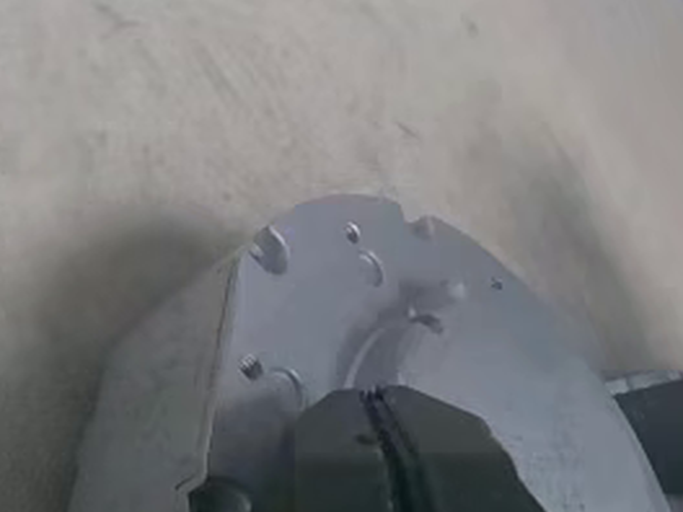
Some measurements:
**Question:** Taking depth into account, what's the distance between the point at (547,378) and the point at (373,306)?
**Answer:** 3.2 cm

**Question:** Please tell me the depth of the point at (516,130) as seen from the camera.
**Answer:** 27.4 cm

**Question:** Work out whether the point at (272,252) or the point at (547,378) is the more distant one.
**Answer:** The point at (547,378)

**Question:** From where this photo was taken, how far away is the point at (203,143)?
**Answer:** 16.6 cm

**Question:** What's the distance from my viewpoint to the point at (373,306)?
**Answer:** 12.0 cm

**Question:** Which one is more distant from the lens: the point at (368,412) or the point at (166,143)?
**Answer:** The point at (166,143)

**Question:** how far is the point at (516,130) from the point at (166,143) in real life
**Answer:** 13.6 cm

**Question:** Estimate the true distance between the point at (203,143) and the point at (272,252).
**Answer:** 5.4 cm

